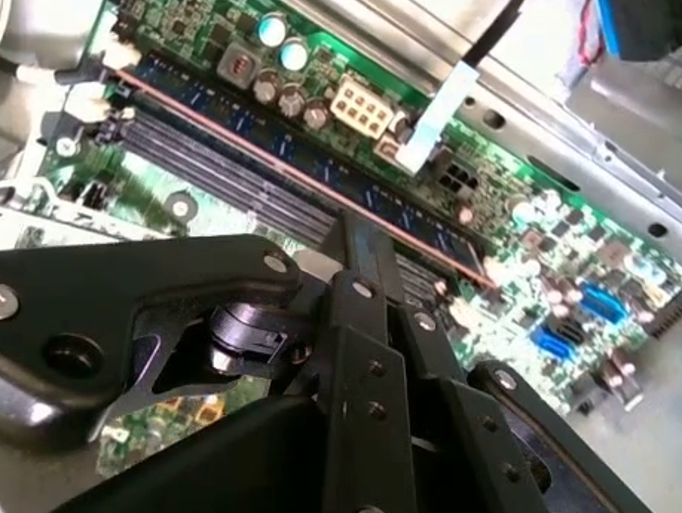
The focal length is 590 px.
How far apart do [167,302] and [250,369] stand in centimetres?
2.6

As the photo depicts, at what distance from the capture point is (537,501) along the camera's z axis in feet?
0.26

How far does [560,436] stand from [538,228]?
13.1cm

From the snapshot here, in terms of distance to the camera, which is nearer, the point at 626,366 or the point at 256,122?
the point at 256,122

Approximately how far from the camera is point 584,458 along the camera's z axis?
0.10 metres

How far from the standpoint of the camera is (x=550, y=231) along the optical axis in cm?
22.5

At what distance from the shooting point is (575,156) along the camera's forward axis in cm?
22.3

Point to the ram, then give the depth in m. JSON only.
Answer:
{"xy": [231, 137], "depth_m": 0.173}

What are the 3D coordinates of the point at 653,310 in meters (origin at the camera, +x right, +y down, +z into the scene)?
(0.127, 0.022, 0.240)

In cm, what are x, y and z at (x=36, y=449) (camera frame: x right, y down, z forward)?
(-3.4, 2.2, 6.5)

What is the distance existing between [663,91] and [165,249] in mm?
142

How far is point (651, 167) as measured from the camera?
0.514ft

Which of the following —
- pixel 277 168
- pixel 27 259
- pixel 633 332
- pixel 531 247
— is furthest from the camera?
pixel 633 332

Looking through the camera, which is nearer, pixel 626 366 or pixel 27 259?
pixel 27 259

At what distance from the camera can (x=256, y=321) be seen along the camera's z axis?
0.10 m

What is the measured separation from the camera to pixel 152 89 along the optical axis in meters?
0.17

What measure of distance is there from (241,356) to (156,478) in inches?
1.69

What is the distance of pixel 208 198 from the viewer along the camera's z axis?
0.705 feet
